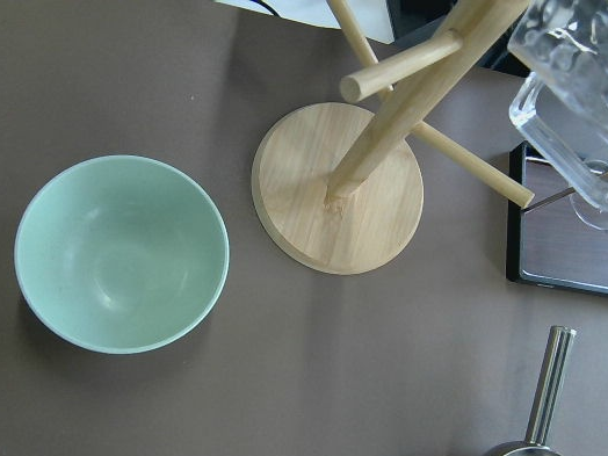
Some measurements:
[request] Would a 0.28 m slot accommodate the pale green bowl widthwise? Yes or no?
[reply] yes
